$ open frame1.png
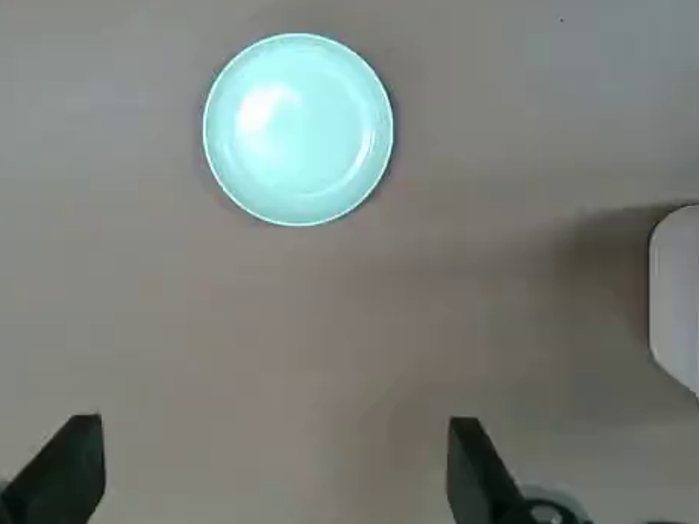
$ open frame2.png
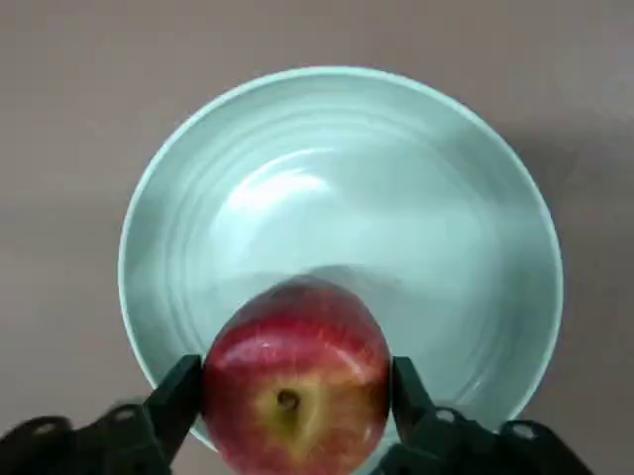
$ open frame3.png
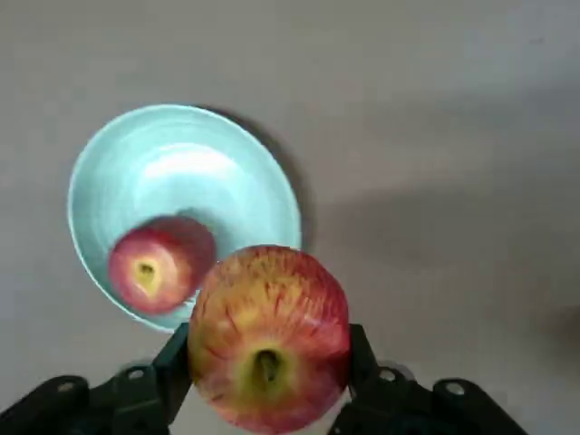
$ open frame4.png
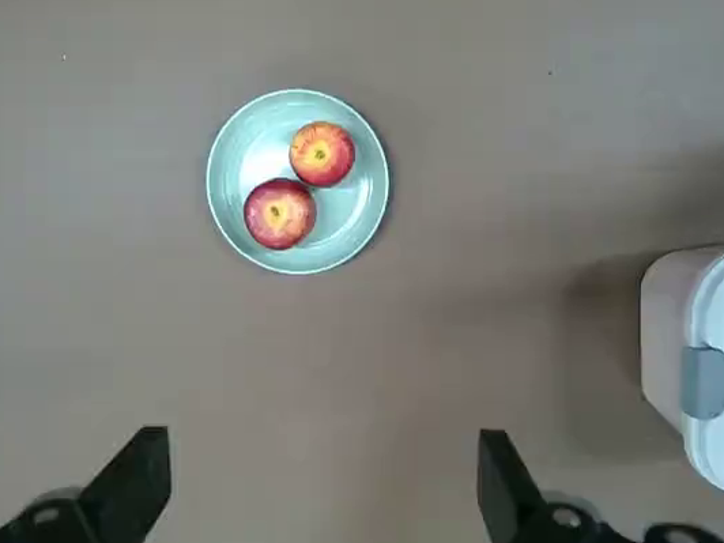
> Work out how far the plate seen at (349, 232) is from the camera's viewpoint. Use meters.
Approximately 0.597 m.
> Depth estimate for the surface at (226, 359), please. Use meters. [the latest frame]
The surface at (226, 359) sits about 0.634 m away.
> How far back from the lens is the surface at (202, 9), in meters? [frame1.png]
Its depth is about 0.600 m.
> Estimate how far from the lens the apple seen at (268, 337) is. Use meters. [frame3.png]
Looks like 0.118 m.
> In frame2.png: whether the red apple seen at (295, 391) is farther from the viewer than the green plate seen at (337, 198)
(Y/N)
N.
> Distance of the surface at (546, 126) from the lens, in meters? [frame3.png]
Maybe 0.265 m.
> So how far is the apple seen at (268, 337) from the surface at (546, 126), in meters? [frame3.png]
Straight line: 0.273 m.
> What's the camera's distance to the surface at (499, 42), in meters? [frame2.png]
Around 0.169 m.
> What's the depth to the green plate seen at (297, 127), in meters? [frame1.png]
0.626 m from the camera.
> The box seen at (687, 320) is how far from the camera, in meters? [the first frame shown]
I'd estimate 0.593 m.
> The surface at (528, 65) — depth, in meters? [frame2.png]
The depth is 0.169 m.
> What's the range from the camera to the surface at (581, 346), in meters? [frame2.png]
Depth: 0.190 m.
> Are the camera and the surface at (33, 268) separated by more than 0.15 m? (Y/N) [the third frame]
Y.
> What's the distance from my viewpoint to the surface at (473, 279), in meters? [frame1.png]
0.682 m, roughly.
